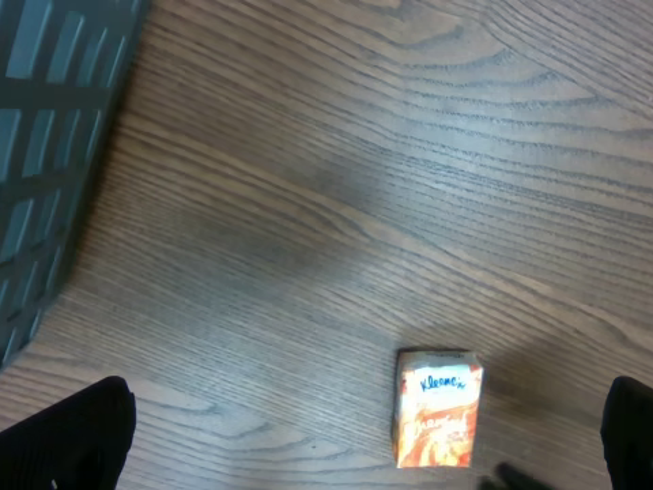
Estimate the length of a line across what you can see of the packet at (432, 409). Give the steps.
Real span ~ 5.2 cm
Endpoints: (395, 409), (476, 409)
Apparent span = 476 - 395 = 81 px
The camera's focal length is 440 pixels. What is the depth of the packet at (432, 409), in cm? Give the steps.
Depth = focal length * real span / apparent span = 440 * 5.2 / 81 = 28.2 cm
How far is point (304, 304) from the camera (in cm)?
28.6
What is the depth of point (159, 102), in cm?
25.1
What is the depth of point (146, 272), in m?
0.275
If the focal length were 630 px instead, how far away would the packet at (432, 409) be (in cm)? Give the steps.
Depth = focal length * real span / apparent span = 630 * 5.2 / 81 = 40.4 cm
